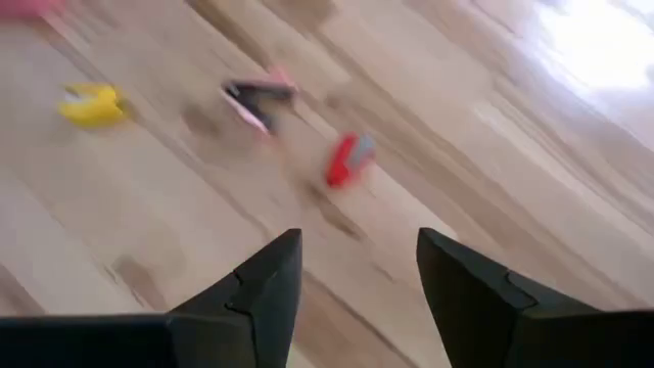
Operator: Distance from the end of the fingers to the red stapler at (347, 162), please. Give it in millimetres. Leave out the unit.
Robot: 133
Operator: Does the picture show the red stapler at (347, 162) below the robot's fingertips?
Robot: nope
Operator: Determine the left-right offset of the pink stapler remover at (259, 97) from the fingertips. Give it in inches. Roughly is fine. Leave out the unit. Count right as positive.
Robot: -3
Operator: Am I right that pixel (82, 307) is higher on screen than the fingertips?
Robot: nope
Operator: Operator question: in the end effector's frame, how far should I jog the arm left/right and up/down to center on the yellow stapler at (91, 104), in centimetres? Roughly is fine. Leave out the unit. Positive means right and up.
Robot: -18, 3
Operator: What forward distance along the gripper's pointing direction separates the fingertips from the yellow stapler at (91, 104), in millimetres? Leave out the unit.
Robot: 141
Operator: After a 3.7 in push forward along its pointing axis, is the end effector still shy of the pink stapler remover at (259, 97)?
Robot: yep
